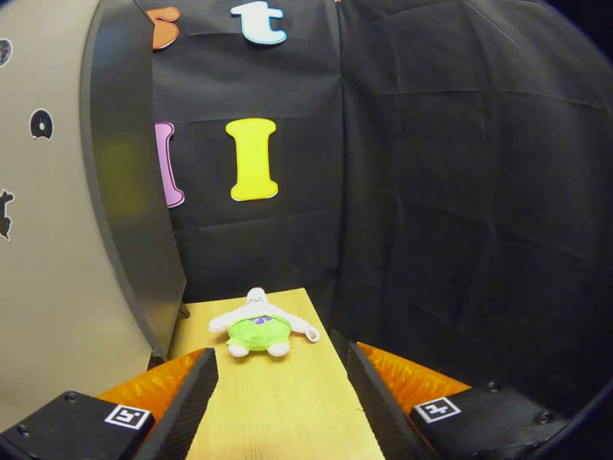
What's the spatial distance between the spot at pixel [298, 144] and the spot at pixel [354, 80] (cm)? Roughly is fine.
About 36 cm.
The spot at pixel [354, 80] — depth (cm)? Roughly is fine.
About 82 cm.
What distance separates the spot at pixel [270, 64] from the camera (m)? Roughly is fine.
About 0.75 m.
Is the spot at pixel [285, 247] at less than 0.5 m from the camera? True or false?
False.
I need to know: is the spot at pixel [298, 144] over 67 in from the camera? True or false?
False.
